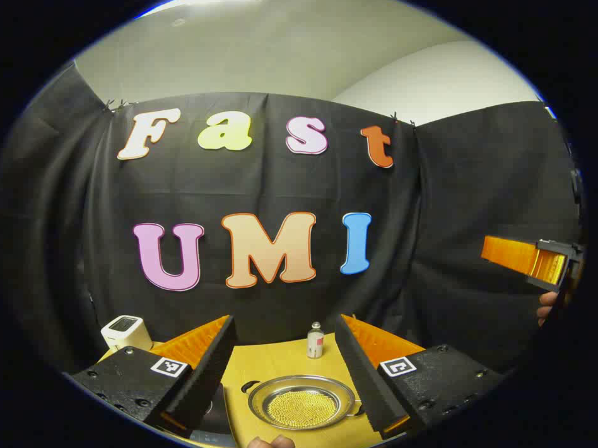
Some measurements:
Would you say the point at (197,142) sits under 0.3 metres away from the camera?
no
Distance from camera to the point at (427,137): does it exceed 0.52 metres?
yes
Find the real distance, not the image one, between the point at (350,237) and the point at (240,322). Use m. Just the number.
0.626
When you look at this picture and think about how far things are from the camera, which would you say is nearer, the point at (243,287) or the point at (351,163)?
point at (243,287)
